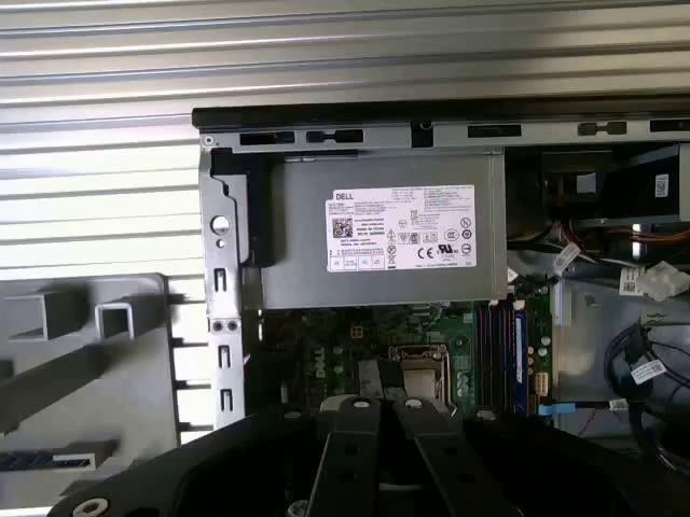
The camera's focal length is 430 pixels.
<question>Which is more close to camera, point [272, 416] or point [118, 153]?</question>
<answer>point [272, 416]</answer>
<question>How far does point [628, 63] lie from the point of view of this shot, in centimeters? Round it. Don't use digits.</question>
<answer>thirty-six centimetres</answer>
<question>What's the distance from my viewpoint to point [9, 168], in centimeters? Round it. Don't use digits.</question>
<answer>thirty-seven centimetres</answer>
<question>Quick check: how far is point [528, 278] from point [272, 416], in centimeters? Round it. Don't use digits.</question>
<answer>thirty-two centimetres</answer>
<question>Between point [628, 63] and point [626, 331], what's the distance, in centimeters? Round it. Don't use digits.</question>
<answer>twenty-three centimetres</answer>
